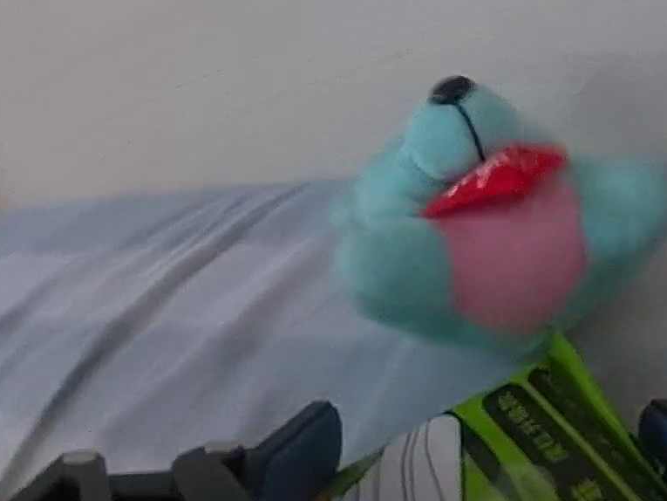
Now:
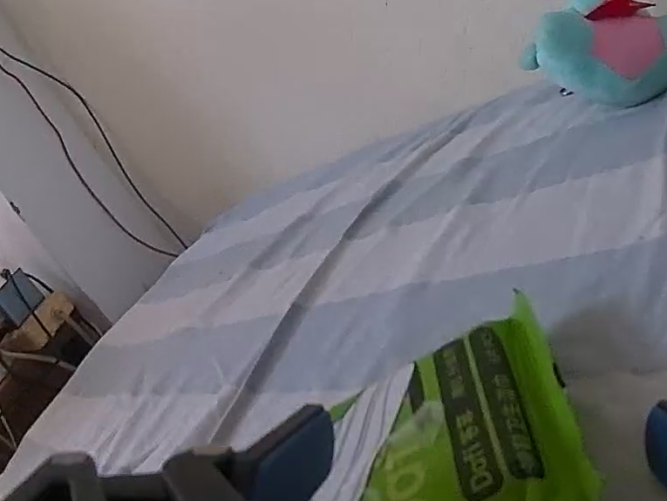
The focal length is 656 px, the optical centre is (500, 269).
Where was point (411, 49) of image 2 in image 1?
[191, 82]
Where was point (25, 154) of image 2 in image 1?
out of view
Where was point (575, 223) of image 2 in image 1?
out of view
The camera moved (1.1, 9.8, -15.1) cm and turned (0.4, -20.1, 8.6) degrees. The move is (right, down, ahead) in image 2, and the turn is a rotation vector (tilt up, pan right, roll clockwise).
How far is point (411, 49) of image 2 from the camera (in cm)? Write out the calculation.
In image 1: (191, 82)
Lens distortion: too large to triangulate
Depth by eye ≈ 50.9 cm
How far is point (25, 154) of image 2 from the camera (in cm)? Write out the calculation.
In image 1: out of view, so can't triangulate
Depth by eye ≈ 68.5 cm
